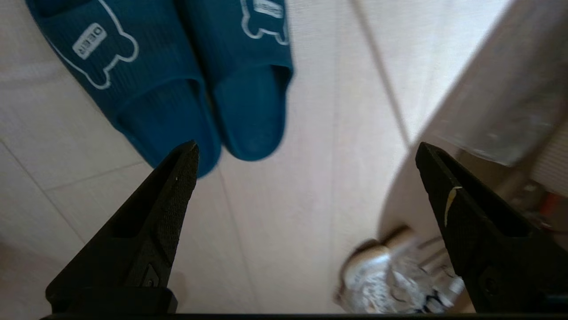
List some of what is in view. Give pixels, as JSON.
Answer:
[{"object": "shoes", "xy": [147, 88]}]

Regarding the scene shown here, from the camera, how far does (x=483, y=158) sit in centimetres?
73.1
